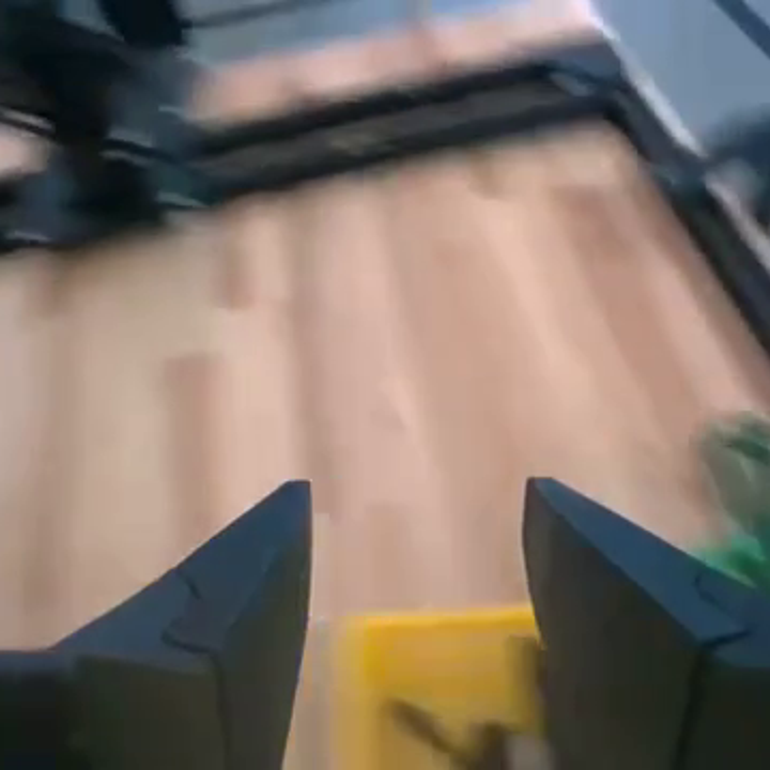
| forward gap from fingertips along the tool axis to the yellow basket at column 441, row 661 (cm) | 12.5 |
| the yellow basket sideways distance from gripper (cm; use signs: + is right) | +2.3 |
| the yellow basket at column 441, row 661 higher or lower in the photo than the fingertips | lower |
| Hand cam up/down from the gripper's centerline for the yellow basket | down |
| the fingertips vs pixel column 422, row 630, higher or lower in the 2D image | higher |
